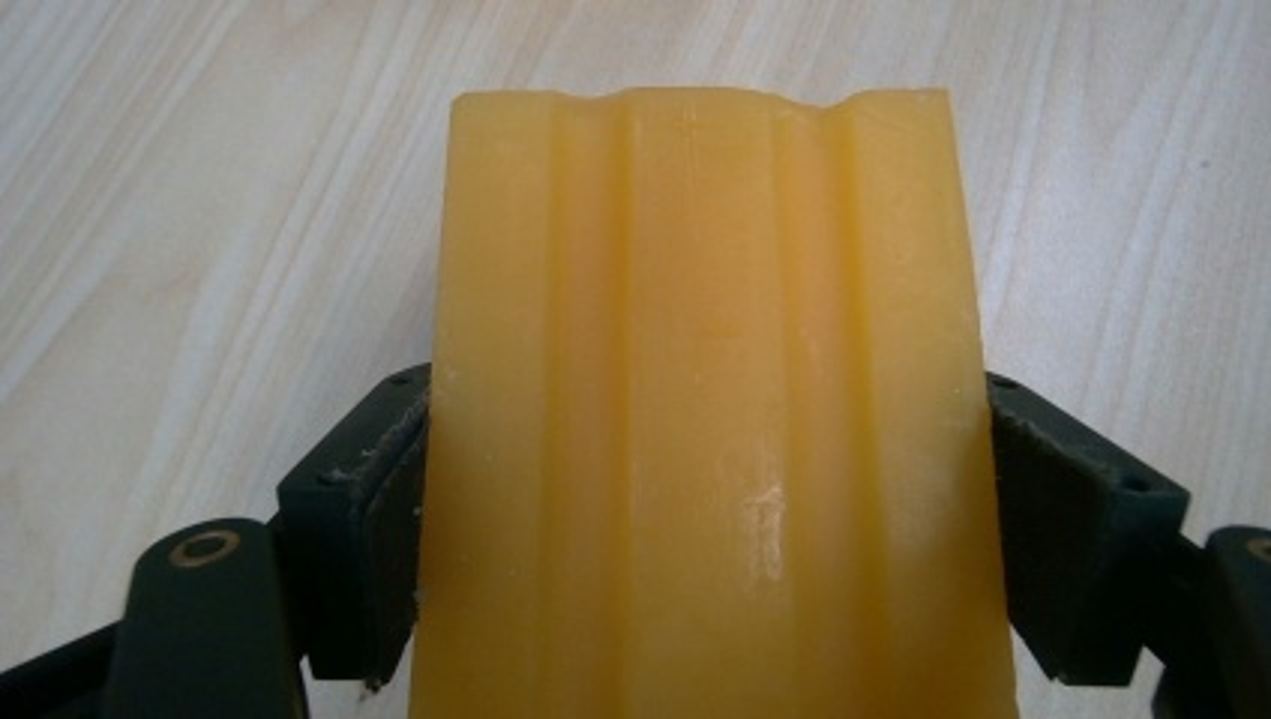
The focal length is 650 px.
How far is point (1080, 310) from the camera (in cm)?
12.8
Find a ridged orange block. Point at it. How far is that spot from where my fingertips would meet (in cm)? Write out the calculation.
Where the fingertips would meet: pixel (691, 403), depth ≈ 11.4 cm
Ridged orange block: pixel (711, 516), depth ≈ 7.4 cm
Forward = object depth - fingertip depth = 7.4 - 11.4 = -4.0 cm
Right of the fingertips ≈ -0.1 cm
Down from the fingertips ≈ 1.0 cm
Distance = √(forward² + right² + down²) = √((-4.0)² + (-0.1)² + 1.0²) = 4.1 cm
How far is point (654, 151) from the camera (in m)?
0.083
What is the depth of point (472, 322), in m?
0.081
